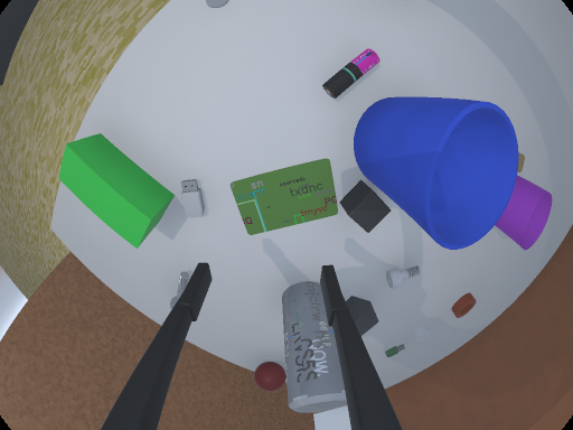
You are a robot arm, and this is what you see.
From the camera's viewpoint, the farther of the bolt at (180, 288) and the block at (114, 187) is the bolt.
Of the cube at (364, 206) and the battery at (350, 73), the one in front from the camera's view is the battery.
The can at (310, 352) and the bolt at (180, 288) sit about 0.151 meters from each other.
